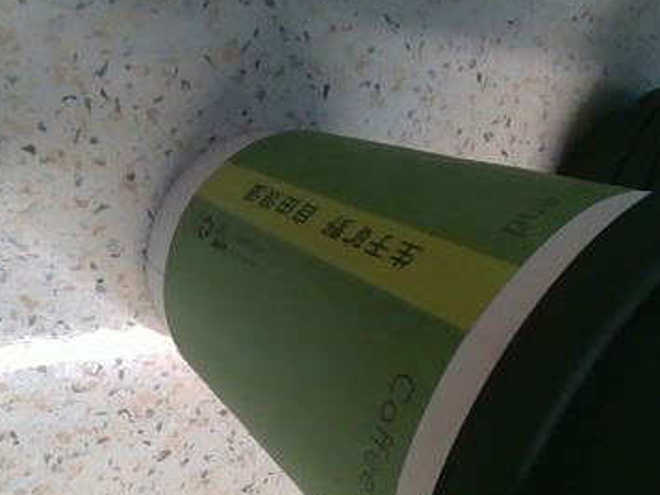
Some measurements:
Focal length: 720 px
<question>Say how much deeper pixel (43, 240) sits than the green-and-cream paper cup seen at (336, 297).
[1] 4 cm
[2] 2 cm
[3] 1 cm
[4] 7 cm</question>
<answer>[1]</answer>
<question>Find the depth of pixel (570, 69).
[1] 49 cm
[2] 25 cm</question>
<answer>[2]</answer>
<question>For this image, determine the depth of pixel (279, 219).
[1] 135 cm
[2] 62 cm
[3] 13 cm
[4] 29 cm</question>
<answer>[3]</answer>
<question>Now find how far the green-and-cream paper cup seen at (336, 297) is from pixel (114, 436).
[1] 2 cm
[2] 10 cm
[3] 1 cm
[4] 5 cm</question>
<answer>[2]</answer>
